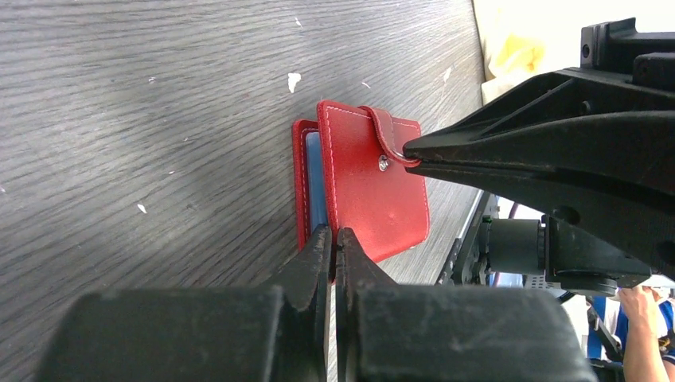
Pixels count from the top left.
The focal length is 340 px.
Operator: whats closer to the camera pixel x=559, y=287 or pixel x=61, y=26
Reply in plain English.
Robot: The closer one is pixel x=61, y=26.
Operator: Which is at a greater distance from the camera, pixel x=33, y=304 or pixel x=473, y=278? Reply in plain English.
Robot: The farther one is pixel x=473, y=278.
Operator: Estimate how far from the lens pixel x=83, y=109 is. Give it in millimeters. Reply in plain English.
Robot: 83 mm or so.
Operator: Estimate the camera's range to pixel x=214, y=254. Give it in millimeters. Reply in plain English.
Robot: Approximately 113 mm.
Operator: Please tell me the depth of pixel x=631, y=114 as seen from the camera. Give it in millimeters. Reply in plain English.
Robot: Depth: 98 mm.
